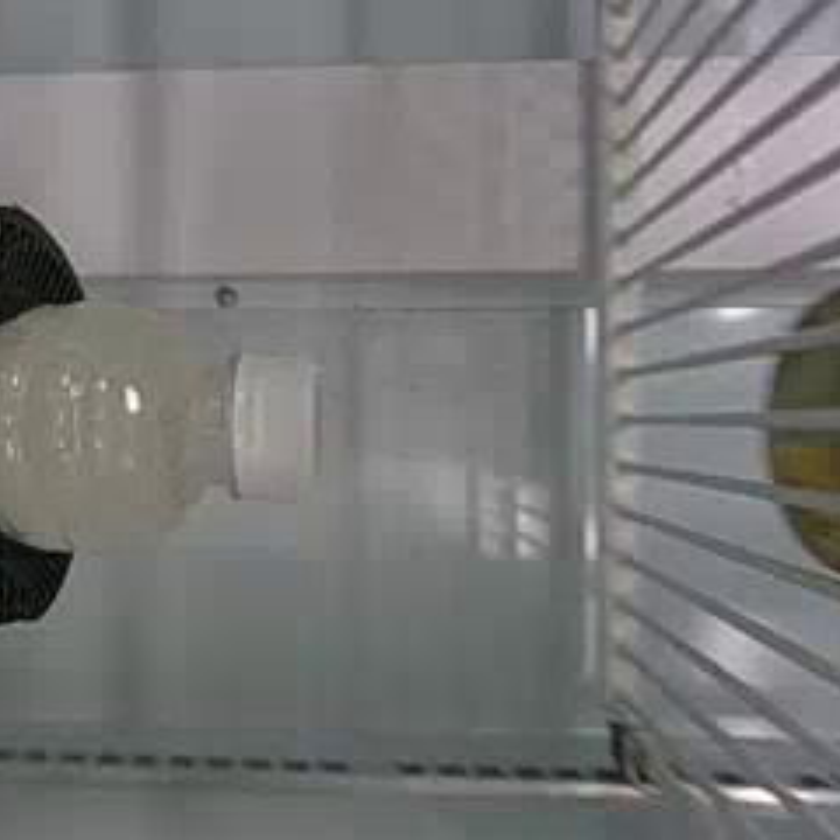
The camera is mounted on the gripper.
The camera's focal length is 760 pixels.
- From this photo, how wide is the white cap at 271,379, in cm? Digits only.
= 1.6
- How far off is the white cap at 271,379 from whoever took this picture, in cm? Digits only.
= 15.2
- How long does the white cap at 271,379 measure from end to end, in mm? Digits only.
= 28
